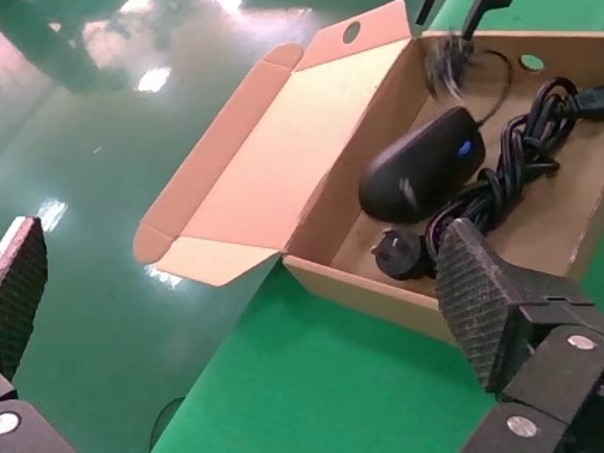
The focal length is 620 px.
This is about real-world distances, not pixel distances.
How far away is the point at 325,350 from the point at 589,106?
0.269 m

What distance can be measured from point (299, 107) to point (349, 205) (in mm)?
172

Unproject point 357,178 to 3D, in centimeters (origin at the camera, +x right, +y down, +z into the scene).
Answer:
(4.5, -4.1, 53.2)

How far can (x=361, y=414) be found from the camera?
1.509 feet

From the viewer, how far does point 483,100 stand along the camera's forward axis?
1.854ft

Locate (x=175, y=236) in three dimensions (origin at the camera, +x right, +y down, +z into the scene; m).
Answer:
(-0.135, 0.010, 0.639)

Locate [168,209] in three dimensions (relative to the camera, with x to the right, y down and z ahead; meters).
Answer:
(-0.146, -0.018, 0.657)

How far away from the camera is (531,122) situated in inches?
18.93

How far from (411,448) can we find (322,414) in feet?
0.229

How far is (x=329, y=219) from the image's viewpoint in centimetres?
51.7

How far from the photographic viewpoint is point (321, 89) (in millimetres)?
665

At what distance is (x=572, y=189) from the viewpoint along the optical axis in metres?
0.487

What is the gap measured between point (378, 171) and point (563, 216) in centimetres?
13.4

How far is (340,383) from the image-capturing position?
47.9 centimetres

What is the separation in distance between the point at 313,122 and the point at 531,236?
0.822ft

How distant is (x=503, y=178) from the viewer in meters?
0.485

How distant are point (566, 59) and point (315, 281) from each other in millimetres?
262

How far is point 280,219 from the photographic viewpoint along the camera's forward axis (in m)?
0.589
